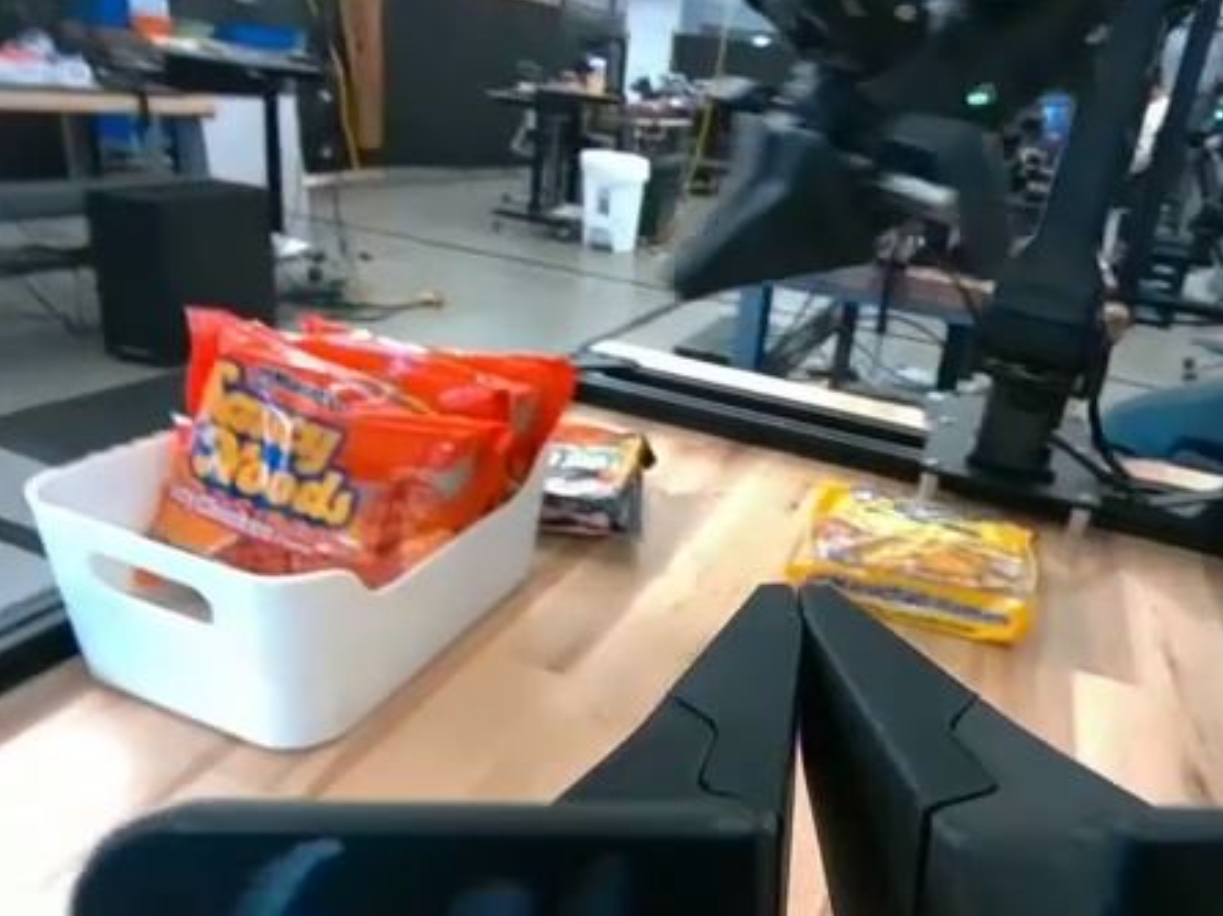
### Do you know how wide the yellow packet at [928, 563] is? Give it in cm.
The breadth of the yellow packet at [928, 563] is about 12.7 cm.

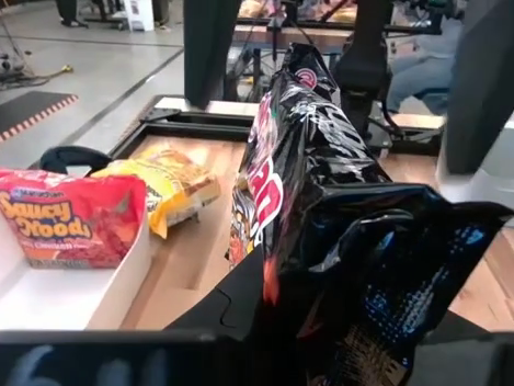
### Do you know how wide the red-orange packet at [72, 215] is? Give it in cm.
The breadth of the red-orange packet at [72, 215] is about 12.4 cm.

